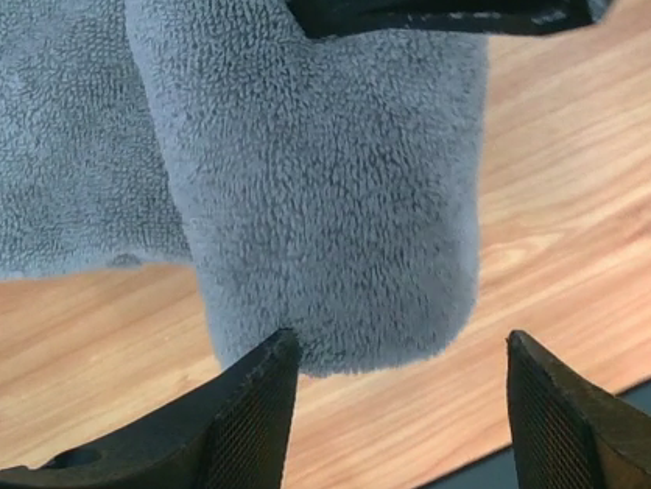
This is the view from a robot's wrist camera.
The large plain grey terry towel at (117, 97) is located 10.2cm from the end effector's fingertips.
